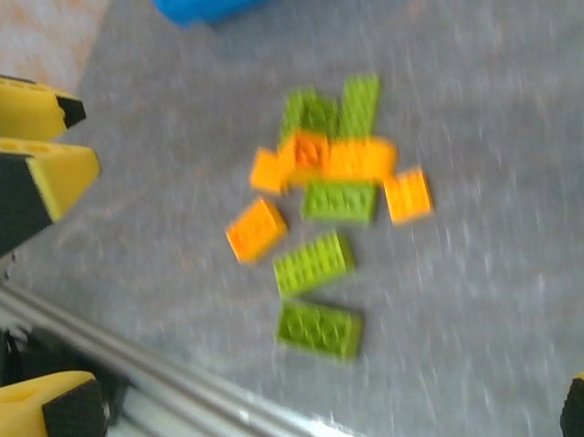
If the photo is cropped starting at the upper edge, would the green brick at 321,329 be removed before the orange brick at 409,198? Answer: No
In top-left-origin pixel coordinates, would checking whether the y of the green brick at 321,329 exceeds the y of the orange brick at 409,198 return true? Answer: Yes
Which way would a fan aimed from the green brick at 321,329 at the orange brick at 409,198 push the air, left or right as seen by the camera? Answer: Right
